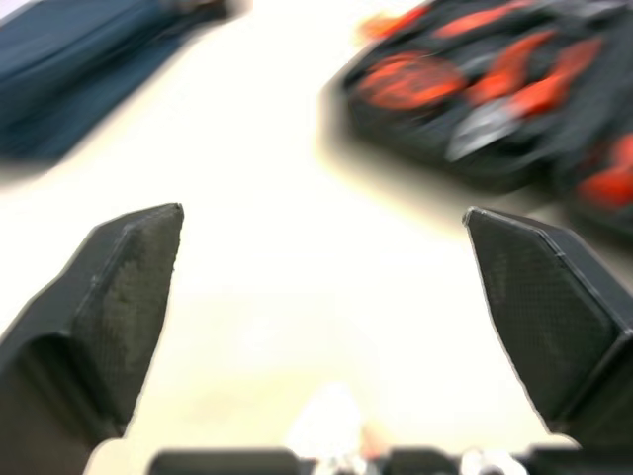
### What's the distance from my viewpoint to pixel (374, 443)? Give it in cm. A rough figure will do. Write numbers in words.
Sixteen centimetres

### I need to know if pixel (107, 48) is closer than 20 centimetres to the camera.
No

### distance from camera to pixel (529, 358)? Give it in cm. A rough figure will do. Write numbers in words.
Seven centimetres

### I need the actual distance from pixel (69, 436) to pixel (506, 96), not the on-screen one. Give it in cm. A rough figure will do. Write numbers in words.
Twenty-five centimetres

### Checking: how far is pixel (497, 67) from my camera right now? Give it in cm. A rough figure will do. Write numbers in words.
Twenty-four centimetres

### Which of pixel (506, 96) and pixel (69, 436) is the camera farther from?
Pixel (506, 96)

